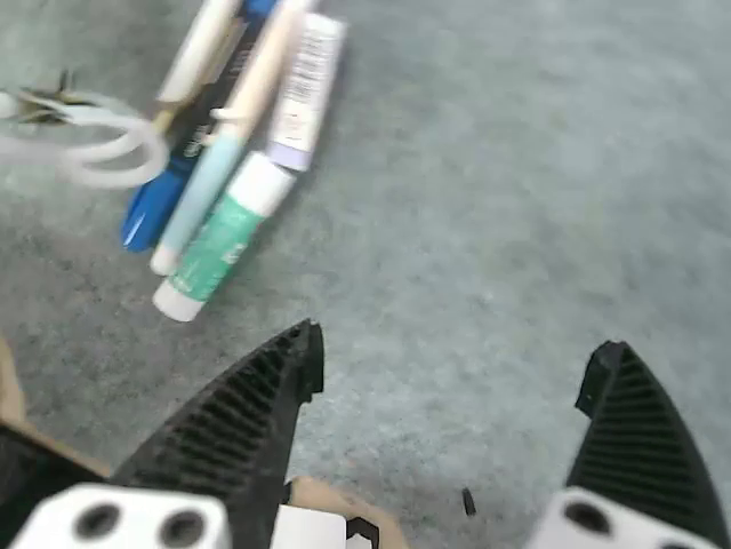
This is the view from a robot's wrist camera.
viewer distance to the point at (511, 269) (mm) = 231
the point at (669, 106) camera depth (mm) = 216
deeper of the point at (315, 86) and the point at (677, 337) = point at (677, 337)
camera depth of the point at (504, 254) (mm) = 230
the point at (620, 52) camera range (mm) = 212
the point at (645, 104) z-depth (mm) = 216
